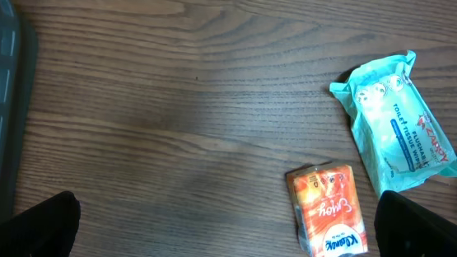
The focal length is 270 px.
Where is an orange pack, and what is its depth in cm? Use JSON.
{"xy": [332, 234], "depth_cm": 21.8}
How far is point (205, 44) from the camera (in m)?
0.254
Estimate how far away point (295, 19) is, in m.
0.256
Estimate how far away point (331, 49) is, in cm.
25.6
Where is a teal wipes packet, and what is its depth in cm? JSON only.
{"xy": [407, 153], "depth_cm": 22.6}
